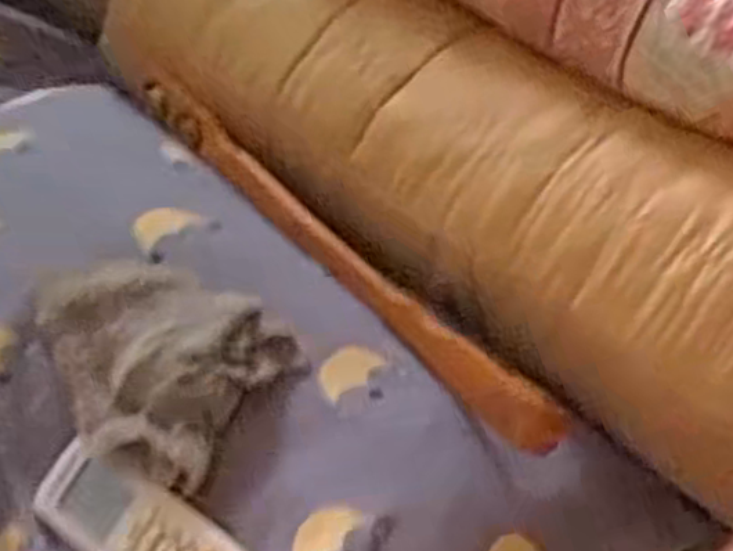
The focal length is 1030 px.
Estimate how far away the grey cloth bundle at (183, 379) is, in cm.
61.1
